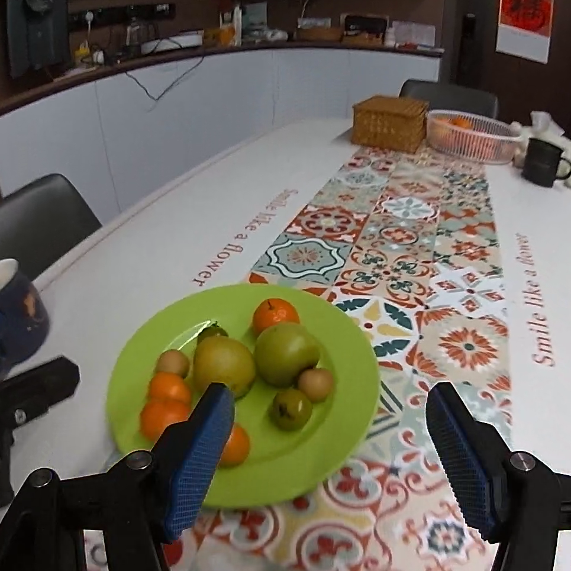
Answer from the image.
Looking at the patterned runner and the green fruit near (287,348), what sits nearer the lens is the patterned runner.
The width across the green fruit near (287,348) works out to forty-eight millimetres.
Of the plate and the white basket, the more distant from the viewpoint is the white basket.
As the crow flies, the white basket near (490,139) to the patterned runner near (372,561) is eight hundred twenty-nine millimetres.
